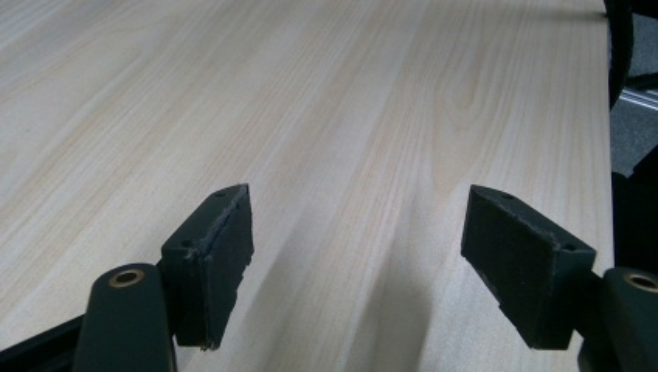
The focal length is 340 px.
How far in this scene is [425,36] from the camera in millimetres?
191

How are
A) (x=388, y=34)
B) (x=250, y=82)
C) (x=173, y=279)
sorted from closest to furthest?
(x=173, y=279)
(x=250, y=82)
(x=388, y=34)

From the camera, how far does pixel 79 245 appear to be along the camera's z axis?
0.12m

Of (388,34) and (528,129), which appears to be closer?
(528,129)

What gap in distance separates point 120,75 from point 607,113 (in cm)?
24.4

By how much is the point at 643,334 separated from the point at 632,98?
1460 mm

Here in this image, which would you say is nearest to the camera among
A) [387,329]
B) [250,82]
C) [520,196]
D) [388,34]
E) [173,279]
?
[173,279]

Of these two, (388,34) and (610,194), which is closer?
(610,194)

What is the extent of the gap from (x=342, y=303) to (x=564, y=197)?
0.11 meters

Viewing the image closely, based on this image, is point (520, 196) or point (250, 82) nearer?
point (520, 196)

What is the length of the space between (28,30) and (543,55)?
27.9cm

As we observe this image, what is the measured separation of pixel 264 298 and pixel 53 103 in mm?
134

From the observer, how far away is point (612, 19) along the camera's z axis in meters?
0.21

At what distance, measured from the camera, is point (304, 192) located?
138 mm

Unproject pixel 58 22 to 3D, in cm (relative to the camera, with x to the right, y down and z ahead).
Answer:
(-14.5, -8.8, 17.9)

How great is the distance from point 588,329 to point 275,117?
13.3 centimetres

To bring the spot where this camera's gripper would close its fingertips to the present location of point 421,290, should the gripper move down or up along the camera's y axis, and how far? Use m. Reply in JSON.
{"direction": "down", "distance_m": 0.030}

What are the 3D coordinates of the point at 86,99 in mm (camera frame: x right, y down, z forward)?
(-113, -40, 155)

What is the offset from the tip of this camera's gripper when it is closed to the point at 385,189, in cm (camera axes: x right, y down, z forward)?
(1.4, -0.6, 2.7)

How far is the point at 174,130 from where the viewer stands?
149 millimetres

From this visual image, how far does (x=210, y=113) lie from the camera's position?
0.509ft

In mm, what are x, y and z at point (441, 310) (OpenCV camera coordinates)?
(40, 44, 118)

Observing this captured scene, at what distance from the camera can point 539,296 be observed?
0.225 feet

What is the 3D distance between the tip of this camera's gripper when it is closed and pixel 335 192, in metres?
0.03

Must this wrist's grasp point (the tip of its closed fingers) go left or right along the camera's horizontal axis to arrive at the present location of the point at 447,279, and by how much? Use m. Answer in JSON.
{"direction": "right", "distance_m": 0.034}

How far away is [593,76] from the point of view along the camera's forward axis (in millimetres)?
183

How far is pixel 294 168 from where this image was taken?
0.14 m
